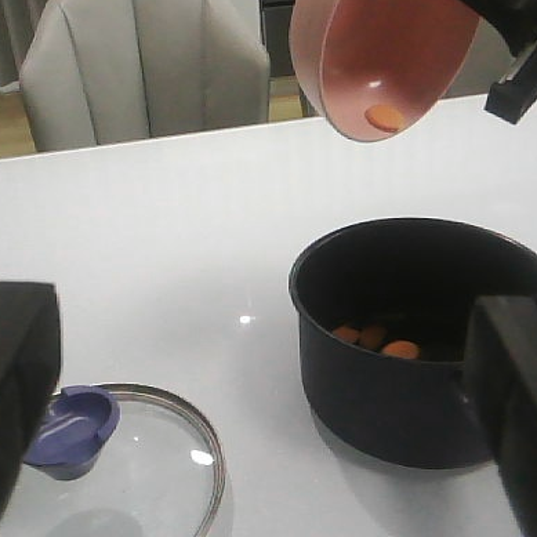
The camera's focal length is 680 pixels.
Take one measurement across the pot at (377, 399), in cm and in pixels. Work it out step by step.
Actual size: about 17.4 cm
Edge pixels: (350, 447), (459, 223)
Size in pixels = sqrt((459 - 350)^2 + (447 - 223)^2) = 249 px
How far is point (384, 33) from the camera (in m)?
0.43
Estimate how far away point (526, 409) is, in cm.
8.6
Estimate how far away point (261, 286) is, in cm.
60.0
